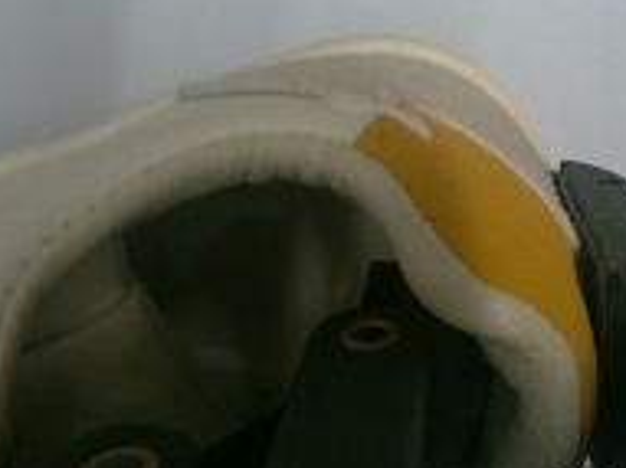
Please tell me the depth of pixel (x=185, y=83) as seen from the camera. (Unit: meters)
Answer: 0.149 m or so.
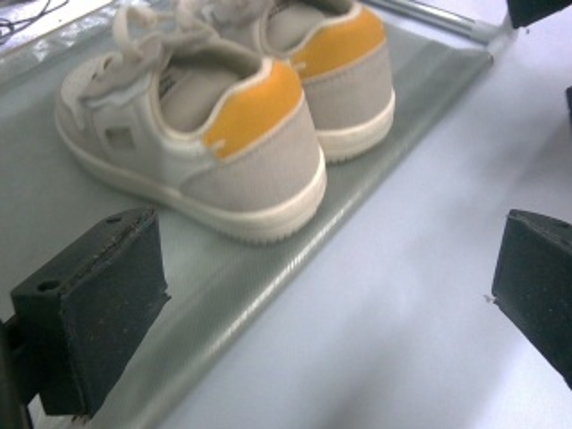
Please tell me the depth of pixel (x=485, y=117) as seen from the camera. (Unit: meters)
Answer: 0.219 m or so.
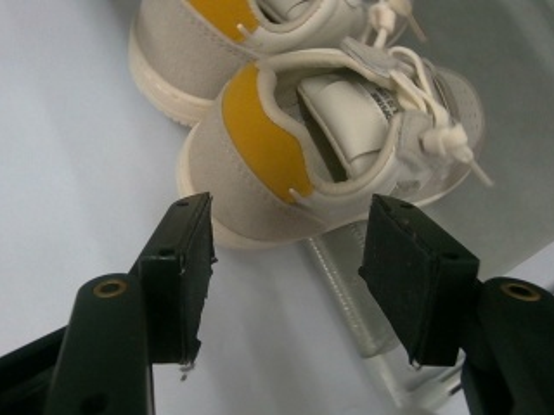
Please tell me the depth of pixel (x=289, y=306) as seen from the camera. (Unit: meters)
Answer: 0.174 m or so.
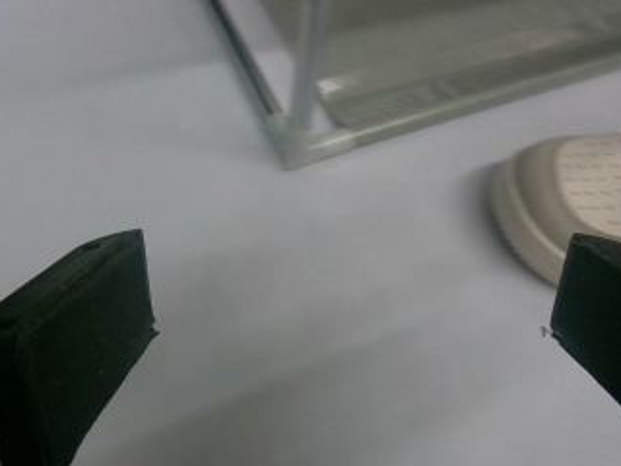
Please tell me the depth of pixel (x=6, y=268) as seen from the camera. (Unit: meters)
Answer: 0.164 m or so.
